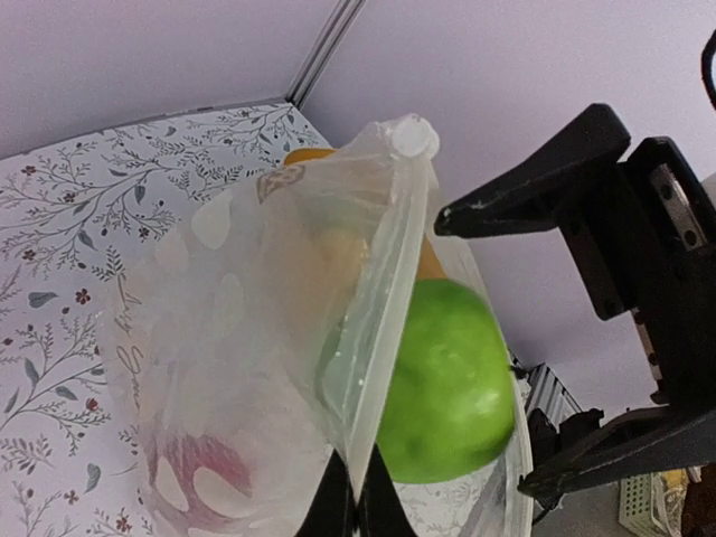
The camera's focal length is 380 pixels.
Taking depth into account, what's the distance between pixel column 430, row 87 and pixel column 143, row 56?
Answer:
18 in
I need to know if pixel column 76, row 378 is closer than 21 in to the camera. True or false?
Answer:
true
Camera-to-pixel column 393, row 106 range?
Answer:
25 in
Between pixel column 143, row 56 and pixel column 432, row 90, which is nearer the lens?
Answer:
pixel column 143, row 56
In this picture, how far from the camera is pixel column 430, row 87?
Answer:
23 in
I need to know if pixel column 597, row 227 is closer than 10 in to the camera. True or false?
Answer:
true
